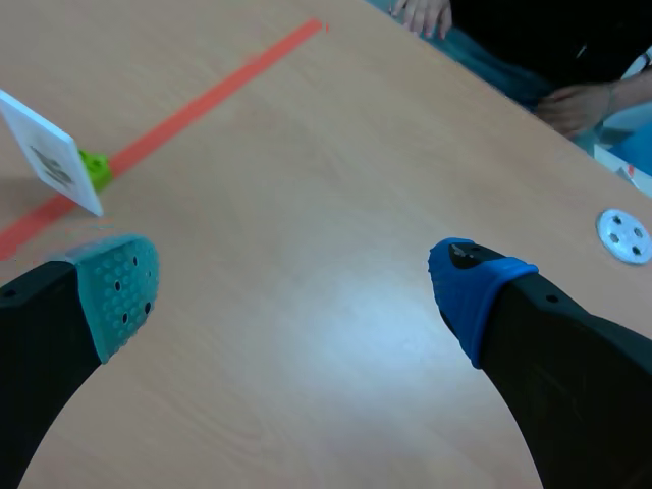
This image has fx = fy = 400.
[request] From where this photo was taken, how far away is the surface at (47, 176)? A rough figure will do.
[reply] 321 millimetres
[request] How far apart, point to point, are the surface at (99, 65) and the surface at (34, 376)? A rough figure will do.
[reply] 425 millimetres
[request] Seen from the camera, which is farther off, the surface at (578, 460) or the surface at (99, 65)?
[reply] The surface at (99, 65)
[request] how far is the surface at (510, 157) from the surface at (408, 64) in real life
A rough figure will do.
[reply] 184 millimetres
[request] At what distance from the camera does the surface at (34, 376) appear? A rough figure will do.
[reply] 80 millimetres
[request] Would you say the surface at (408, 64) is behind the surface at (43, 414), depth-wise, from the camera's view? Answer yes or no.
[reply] Yes
